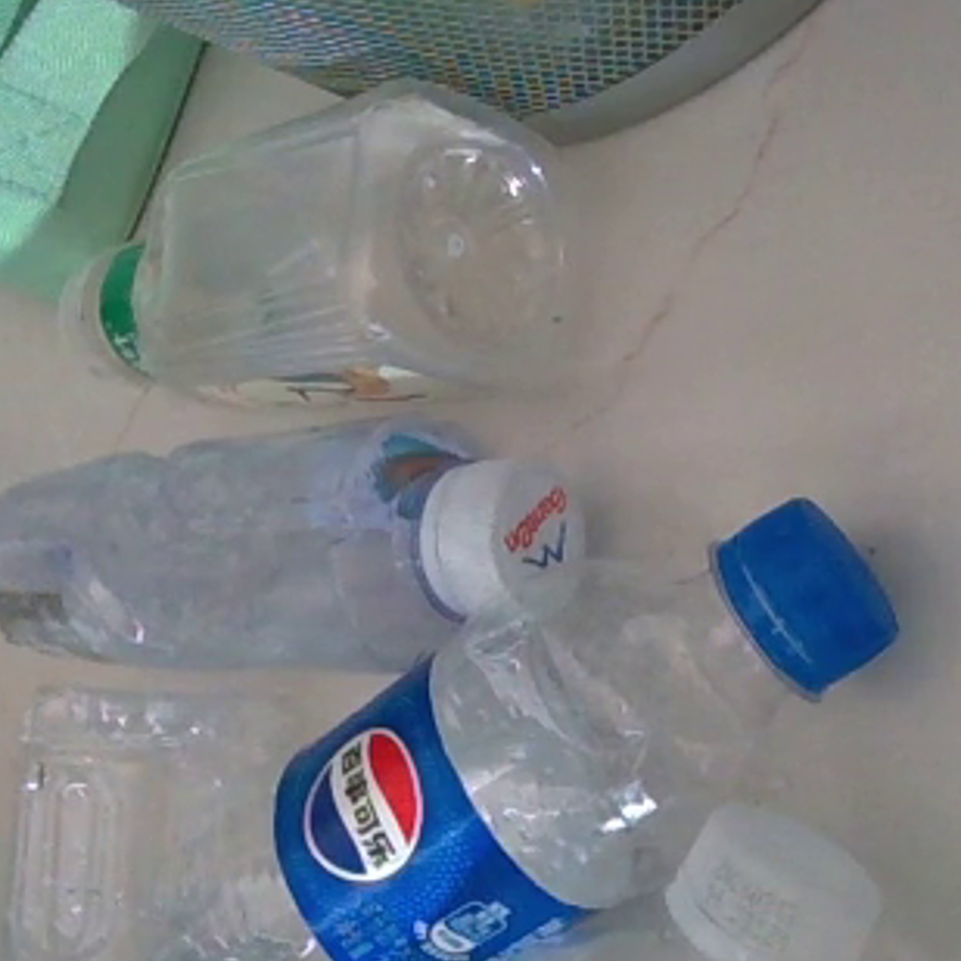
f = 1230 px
Which way should the blue cap at x=807, y=595 be pushed to move it toward the nearest side edge of the photo, left or right?
right
Measured horizontally, which side edge of the photo is a longer distance from the white cap at x=772, y=900: right or left?
left
Treated as a south-up map, would the white cap at x=772, y=900 lie to the south of the blue cap at x=807, y=595?
no
